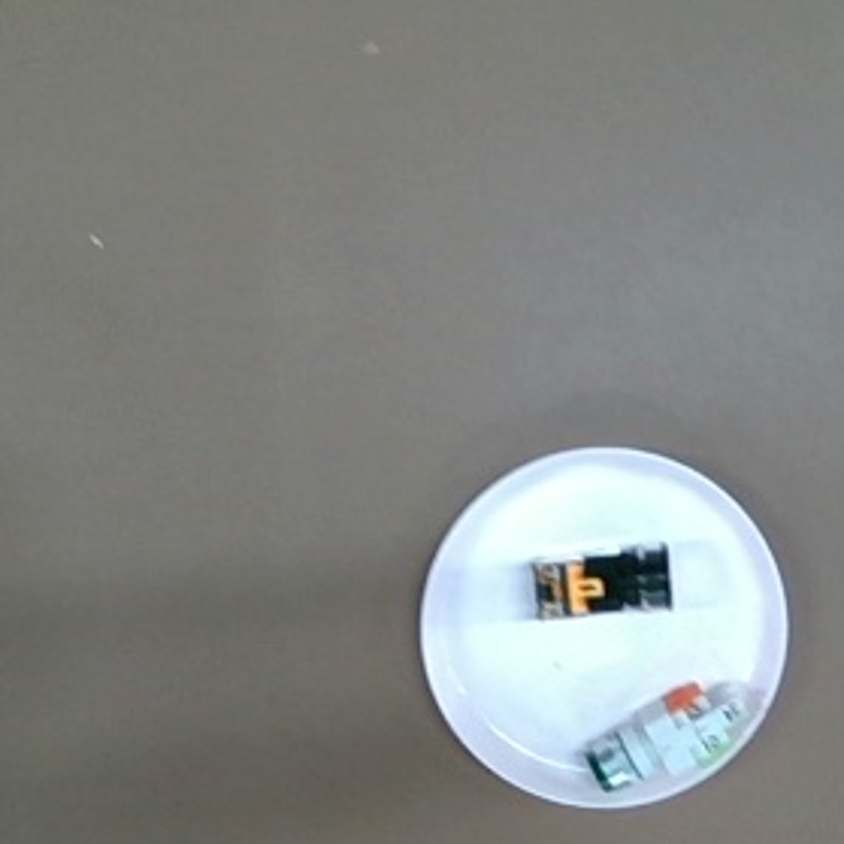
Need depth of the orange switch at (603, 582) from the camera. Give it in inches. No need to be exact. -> 22 in
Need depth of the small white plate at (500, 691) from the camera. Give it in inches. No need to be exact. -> 24 in
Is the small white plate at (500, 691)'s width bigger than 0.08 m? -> yes
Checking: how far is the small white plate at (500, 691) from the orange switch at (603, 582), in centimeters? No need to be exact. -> 9 cm
